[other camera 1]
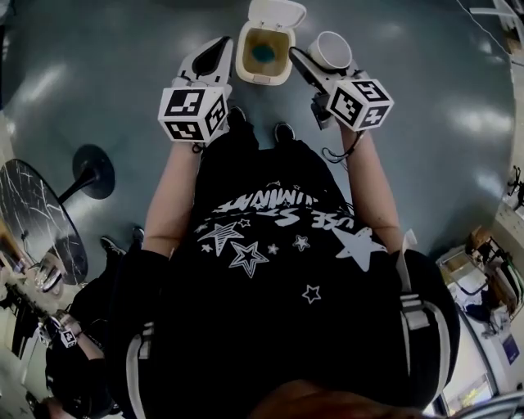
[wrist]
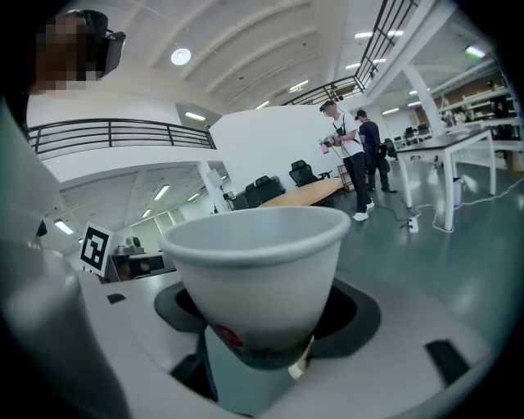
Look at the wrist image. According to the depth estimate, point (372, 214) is 1.39 m from the camera.
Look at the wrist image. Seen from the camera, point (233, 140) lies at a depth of 3.42 m.
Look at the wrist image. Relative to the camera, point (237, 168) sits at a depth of 3.68 m.
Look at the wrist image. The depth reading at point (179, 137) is 2.76 m.
